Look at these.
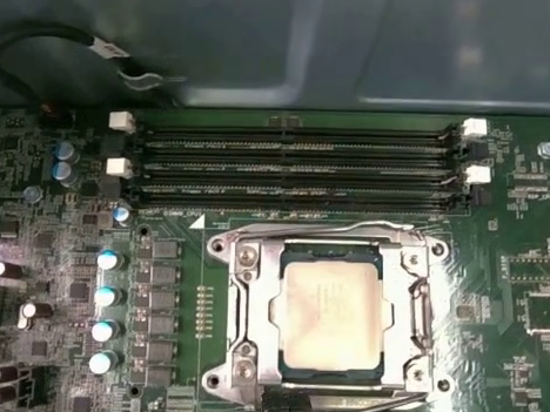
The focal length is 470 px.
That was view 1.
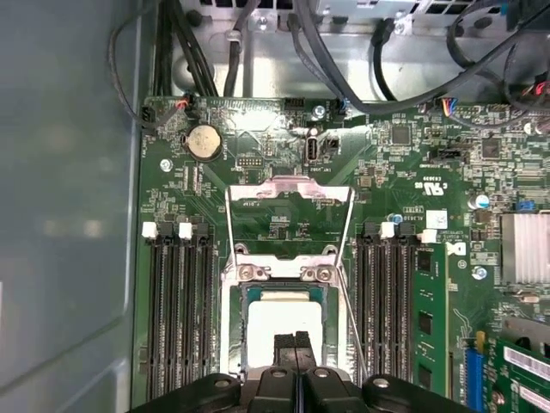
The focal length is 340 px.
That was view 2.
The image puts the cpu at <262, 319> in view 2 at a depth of 8 in.
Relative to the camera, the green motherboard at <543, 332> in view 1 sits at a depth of 8 in.
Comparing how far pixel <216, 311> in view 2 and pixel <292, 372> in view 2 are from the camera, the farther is pixel <216, 311> in view 2.
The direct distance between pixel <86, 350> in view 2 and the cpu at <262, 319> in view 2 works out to 4 in.
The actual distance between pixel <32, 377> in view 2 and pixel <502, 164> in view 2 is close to 10 in.
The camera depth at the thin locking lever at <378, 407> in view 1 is 7 in.
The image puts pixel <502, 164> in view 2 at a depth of 8 in.
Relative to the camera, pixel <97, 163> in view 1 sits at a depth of 8 in.
